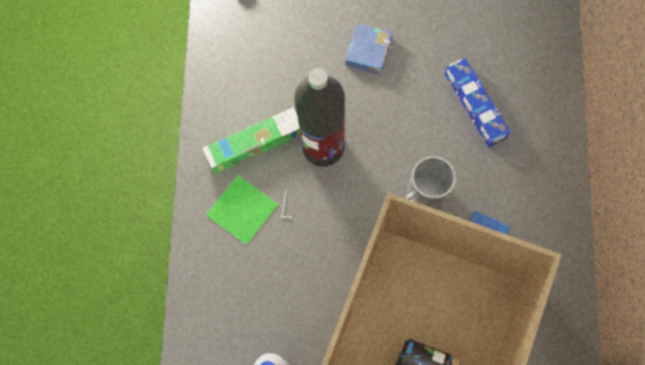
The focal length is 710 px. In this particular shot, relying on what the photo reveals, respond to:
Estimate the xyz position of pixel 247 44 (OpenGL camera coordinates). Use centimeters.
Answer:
(-16.0, 29.1, -152.5)

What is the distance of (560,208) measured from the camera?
1393 mm

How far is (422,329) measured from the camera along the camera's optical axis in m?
1.324

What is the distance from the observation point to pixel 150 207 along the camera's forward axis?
84.68 inches

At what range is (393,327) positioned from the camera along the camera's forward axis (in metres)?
1.327

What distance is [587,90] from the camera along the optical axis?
145.0cm

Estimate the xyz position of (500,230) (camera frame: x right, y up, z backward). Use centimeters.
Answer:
(34.1, -9.3, -134.7)

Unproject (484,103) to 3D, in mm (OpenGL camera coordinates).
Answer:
(324, 156, -1431)

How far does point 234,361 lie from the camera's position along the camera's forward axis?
131.9 cm

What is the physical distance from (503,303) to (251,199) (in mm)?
534

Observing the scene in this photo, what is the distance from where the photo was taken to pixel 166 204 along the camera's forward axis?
2.152 m

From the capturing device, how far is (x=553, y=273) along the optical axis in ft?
3.719

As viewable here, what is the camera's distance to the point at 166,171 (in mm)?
2185
